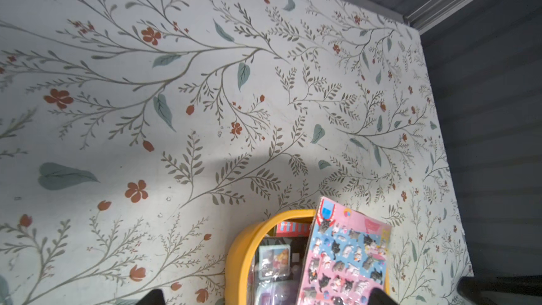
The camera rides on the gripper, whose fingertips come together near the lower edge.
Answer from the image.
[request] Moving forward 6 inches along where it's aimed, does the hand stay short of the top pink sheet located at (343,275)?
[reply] no
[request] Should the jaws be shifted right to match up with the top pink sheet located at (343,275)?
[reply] yes
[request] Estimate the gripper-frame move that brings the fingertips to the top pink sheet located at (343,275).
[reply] right by 2.6 inches, down by 2.3 inches, forward by 2.4 inches
